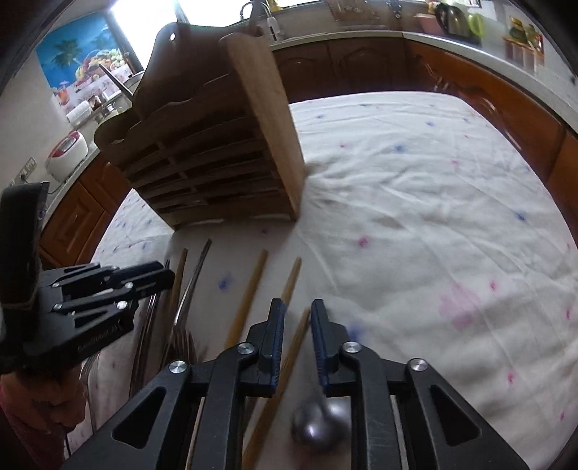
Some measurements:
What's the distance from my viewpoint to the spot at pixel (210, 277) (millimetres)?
Estimated at 163 mm.
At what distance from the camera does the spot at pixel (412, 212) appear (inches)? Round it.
I'd estimate 6 in.
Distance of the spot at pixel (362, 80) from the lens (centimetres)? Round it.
Close to 81 cm.
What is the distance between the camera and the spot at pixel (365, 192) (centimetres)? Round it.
Its depth is about 17 cm.
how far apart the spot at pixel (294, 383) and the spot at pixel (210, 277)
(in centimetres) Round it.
Estimated: 10 cm.
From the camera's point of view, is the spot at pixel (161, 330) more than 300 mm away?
nope
